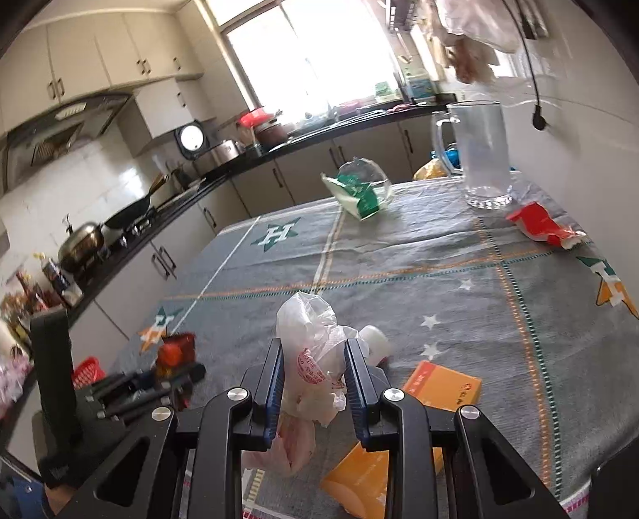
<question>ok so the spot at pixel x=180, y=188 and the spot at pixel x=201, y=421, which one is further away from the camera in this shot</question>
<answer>The spot at pixel x=180, y=188 is deeper.</answer>
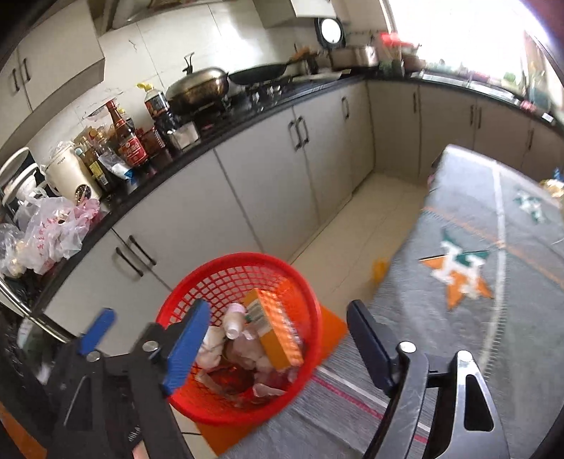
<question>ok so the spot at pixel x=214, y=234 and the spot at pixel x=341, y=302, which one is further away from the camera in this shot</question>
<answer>The spot at pixel x=341, y=302 is deeper.</answer>
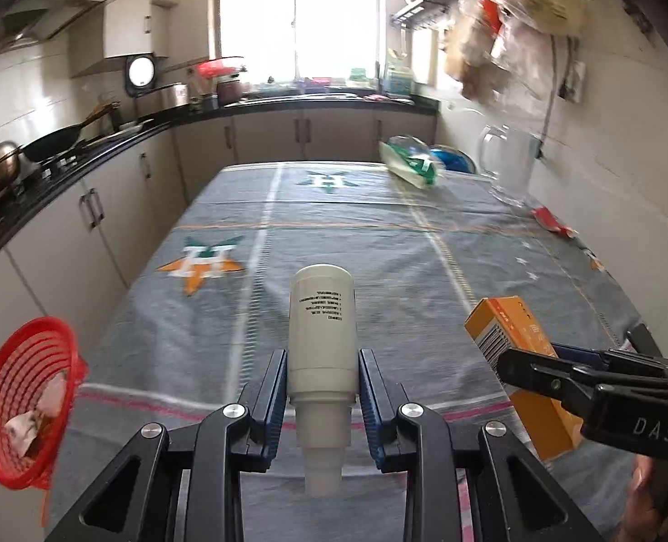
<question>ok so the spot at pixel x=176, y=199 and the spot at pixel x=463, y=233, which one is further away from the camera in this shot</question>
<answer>The spot at pixel x=176, y=199 is deeper.</answer>
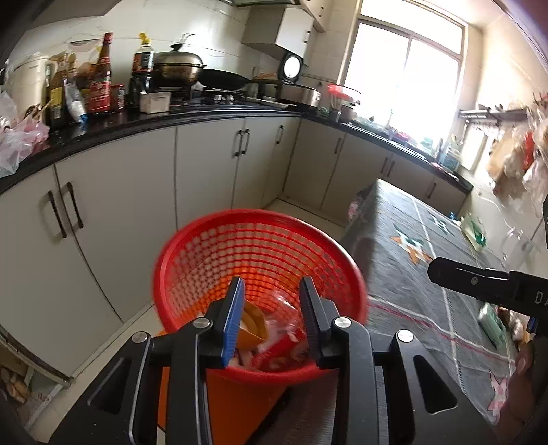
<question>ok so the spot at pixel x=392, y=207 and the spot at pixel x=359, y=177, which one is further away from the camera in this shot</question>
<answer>The spot at pixel x=359, y=177 is deeper.</answer>
